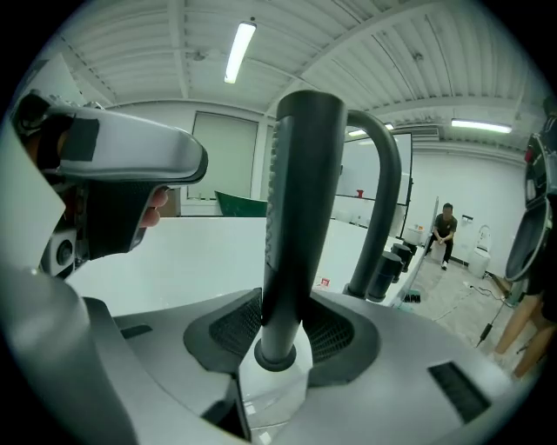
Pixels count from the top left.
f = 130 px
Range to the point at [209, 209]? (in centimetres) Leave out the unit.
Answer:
339
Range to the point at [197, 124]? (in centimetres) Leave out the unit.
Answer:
264
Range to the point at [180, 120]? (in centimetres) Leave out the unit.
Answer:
236
